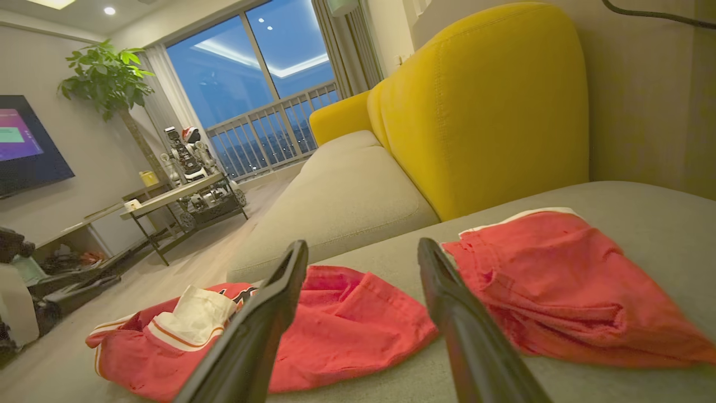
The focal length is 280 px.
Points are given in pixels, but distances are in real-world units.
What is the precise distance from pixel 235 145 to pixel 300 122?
34.90 inches

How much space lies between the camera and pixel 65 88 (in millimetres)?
2234

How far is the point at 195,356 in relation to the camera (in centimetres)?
30.7

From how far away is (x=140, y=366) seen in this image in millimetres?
313

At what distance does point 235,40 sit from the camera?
3086mm

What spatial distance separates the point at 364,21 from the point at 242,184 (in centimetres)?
236.2

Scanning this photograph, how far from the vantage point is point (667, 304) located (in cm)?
16.8

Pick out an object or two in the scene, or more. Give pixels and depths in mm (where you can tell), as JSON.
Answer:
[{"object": "cluttered table", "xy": [179, 196]}, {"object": "yellow backrest", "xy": [493, 101], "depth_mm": 456}, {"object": "jersey", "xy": [347, 325], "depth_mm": 265}]

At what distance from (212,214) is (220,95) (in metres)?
1.577

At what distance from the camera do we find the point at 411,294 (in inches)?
11.97

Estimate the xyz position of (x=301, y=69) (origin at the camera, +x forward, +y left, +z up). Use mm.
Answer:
(3207, 653, 1528)

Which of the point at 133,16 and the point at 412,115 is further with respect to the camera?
the point at 133,16

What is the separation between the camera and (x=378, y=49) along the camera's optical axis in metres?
2.677

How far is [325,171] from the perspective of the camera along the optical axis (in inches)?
49.61

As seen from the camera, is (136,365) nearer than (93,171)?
Yes

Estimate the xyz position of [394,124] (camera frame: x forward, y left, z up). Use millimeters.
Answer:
(961, -125, 265)

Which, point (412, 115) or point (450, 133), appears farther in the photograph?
point (412, 115)

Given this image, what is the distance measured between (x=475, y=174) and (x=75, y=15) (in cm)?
371.3
